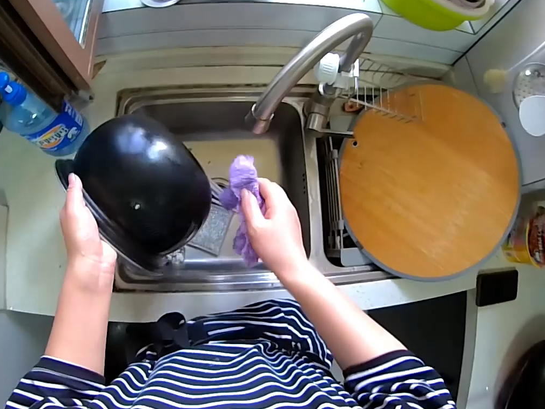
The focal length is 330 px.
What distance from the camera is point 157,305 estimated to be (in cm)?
57.3

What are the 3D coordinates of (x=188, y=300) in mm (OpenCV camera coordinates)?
(-150, 177, 575)

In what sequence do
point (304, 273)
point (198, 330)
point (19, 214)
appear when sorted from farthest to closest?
point (19, 214)
point (198, 330)
point (304, 273)

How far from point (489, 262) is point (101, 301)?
0.803m

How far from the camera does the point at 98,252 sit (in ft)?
1.071

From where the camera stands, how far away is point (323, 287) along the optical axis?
36.6 cm

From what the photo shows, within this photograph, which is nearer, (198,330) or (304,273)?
(304,273)

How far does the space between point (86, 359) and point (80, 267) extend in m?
0.109

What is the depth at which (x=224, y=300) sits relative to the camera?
1.874ft

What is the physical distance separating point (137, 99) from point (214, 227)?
35.6 centimetres

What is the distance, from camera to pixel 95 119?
0.617 m

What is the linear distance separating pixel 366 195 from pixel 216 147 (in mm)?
402

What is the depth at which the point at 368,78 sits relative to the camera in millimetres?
589

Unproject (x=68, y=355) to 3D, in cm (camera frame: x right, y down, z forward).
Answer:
(-21.9, 17.3, 28.9)

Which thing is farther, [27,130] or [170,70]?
[170,70]

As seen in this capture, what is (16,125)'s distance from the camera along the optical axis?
17.30 inches

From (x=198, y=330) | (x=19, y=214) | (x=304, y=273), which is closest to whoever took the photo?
(x=304, y=273)

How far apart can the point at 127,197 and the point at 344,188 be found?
0.465m

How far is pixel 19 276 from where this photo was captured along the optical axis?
1.722 ft

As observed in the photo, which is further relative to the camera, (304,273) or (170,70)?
(170,70)

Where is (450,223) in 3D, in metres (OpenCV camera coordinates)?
(0.357, 0.040, 0.595)

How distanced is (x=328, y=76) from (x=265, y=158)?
35.3 centimetres

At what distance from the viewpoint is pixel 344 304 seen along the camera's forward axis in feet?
1.179
